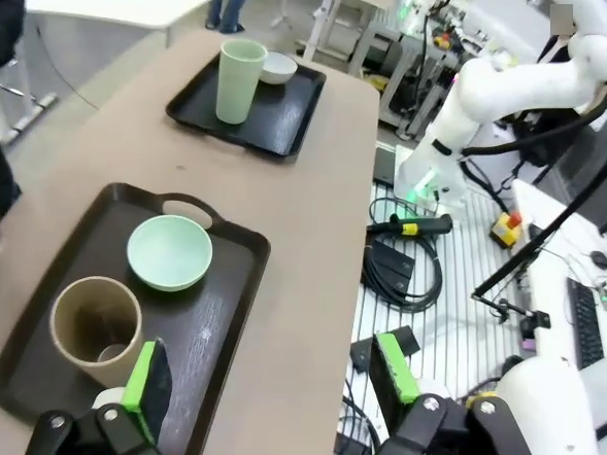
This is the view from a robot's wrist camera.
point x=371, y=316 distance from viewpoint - 75 centimetres
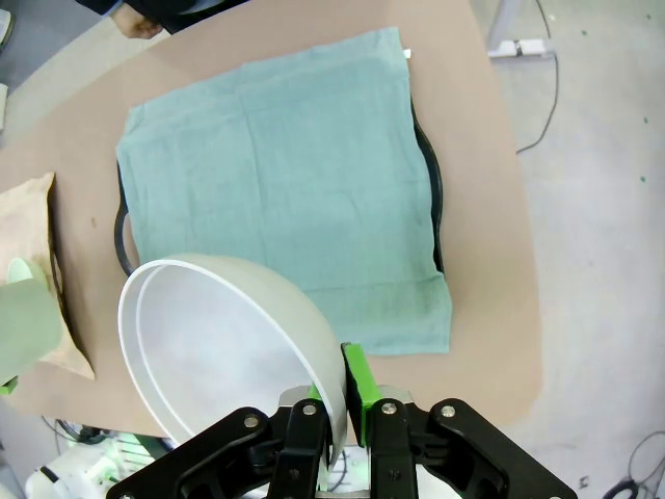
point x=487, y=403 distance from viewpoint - 40 centimetres
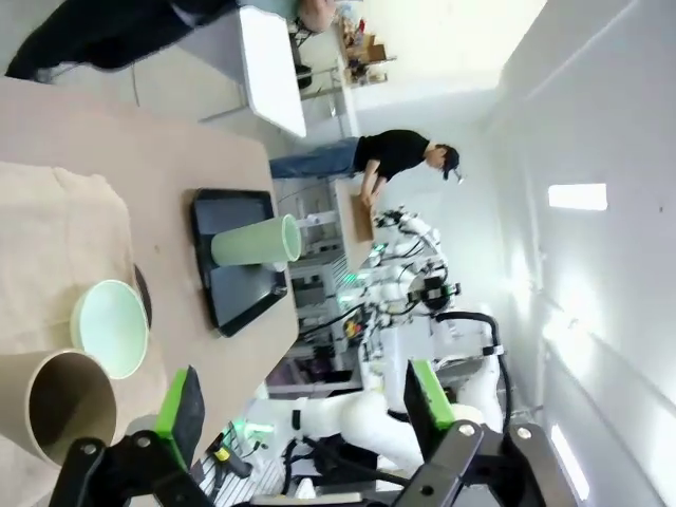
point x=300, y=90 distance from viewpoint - 379 centimetres
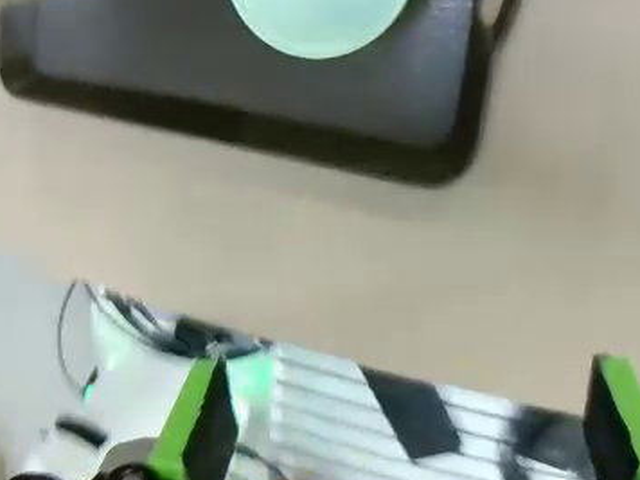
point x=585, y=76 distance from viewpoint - 36 centimetres
